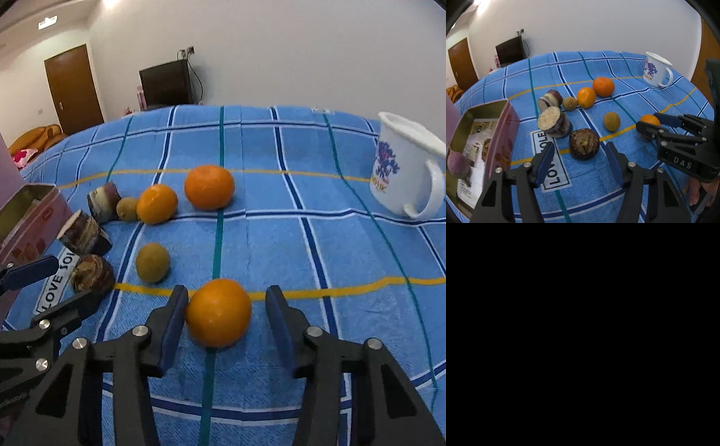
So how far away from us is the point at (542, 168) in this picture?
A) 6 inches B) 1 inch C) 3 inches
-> C
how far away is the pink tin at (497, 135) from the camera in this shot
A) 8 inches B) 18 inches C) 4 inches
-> C
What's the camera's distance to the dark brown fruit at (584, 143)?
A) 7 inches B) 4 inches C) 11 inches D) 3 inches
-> B
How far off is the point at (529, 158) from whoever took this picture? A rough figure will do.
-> 5 inches
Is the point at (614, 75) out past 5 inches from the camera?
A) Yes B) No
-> A
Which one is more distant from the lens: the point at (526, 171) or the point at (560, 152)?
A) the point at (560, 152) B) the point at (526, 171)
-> A
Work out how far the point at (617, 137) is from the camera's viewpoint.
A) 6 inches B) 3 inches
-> A
